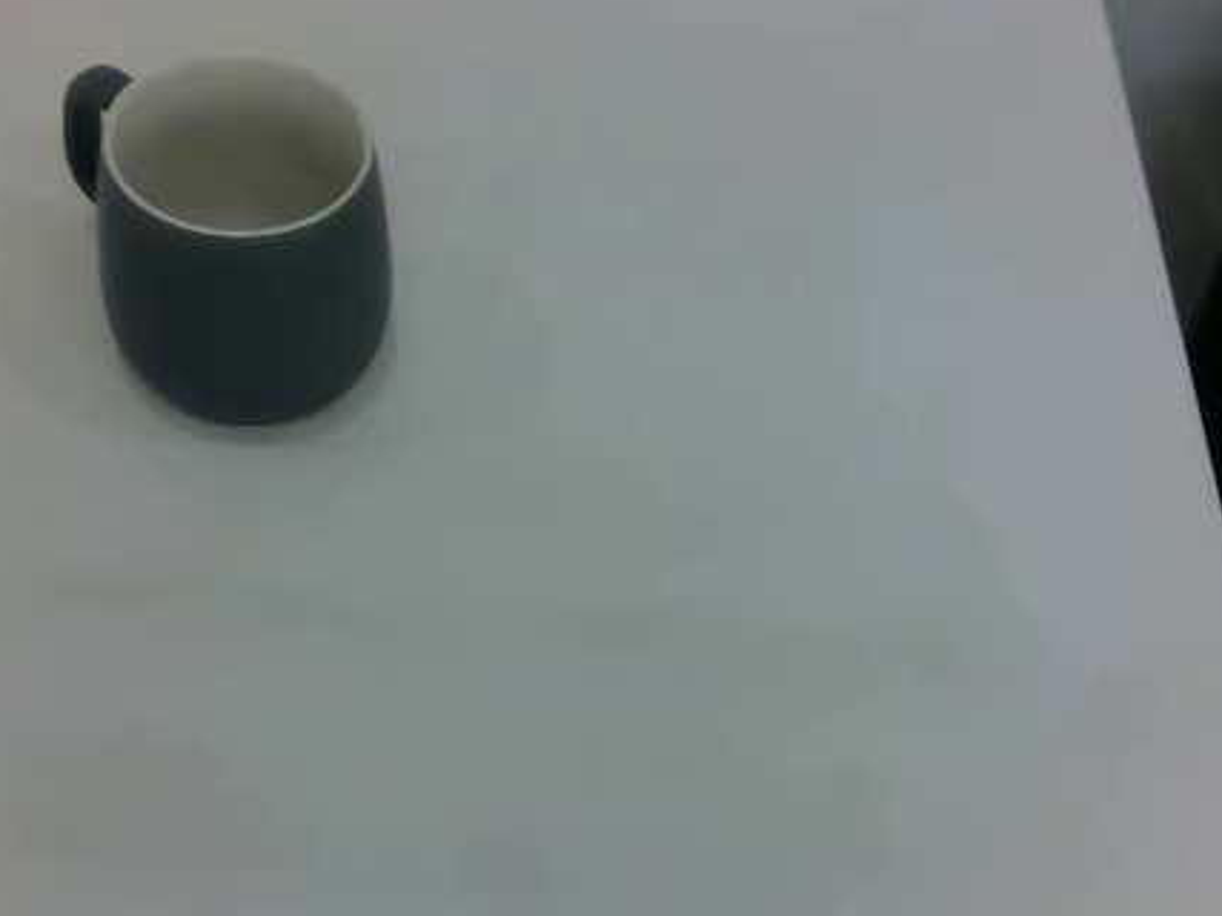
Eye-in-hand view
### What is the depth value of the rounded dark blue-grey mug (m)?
0.579 meters

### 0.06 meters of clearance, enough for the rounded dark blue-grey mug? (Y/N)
N

